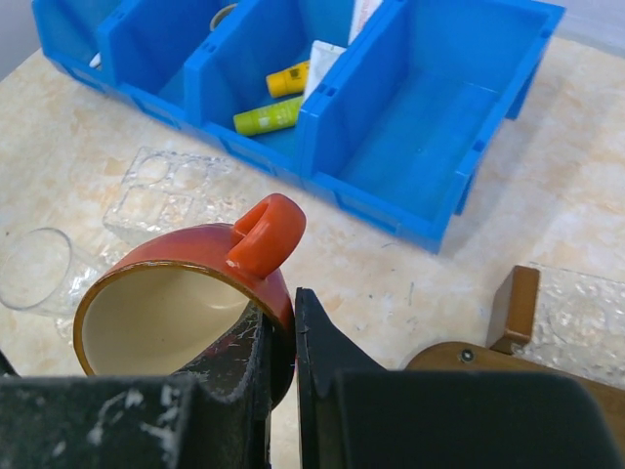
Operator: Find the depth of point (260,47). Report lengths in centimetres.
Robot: 50.4 cm
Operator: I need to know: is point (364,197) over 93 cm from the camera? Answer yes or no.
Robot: No
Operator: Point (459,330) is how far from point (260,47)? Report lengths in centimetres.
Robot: 38.7 cm
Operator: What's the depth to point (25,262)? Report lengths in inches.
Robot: 15.6 in
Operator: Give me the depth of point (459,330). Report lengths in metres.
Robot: 0.393 m
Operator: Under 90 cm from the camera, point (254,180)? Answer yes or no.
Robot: Yes
